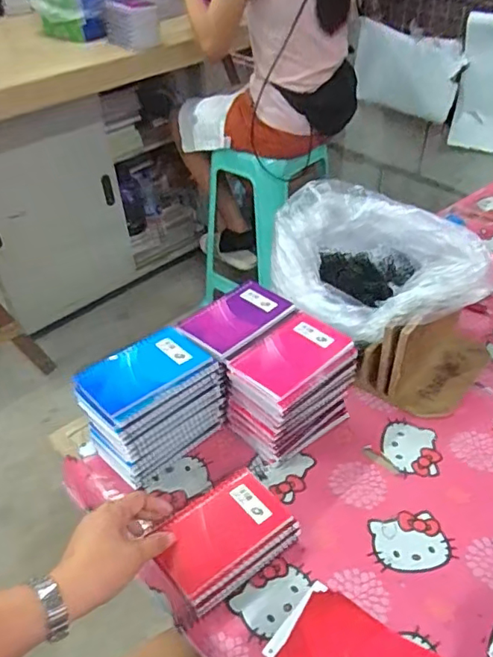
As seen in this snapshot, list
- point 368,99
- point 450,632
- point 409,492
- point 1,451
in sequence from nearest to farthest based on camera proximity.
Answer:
point 450,632
point 409,492
point 1,451
point 368,99

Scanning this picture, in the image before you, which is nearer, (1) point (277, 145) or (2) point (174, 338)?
(2) point (174, 338)

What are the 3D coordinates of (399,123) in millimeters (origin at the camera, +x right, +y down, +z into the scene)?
(572, -753, 2093)

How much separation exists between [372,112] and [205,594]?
2.011m

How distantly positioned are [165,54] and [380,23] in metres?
0.916

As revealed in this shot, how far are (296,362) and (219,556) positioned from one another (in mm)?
231

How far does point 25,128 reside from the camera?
161.6 centimetres

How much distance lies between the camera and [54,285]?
1.830 m

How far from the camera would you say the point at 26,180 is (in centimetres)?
169.9

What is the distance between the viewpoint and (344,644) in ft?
1.378

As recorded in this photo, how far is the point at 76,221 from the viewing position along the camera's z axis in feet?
6.012

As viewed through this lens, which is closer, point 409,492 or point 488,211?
point 409,492

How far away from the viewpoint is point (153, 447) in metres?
0.619

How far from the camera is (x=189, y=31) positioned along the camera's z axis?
1.699 m

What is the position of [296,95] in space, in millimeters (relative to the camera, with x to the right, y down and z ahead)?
(137, -611, 1525)

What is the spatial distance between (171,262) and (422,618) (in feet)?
5.925

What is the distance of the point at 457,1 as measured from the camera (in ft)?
5.981

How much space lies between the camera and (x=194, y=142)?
1.733 meters

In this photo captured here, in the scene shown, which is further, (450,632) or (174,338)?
(174,338)

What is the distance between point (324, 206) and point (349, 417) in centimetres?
31.3

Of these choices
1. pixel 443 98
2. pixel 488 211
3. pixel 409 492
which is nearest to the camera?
pixel 409 492

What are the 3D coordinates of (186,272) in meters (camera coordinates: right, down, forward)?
(-0.217, -0.201, 2.099)

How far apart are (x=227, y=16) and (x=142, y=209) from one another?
0.801 meters
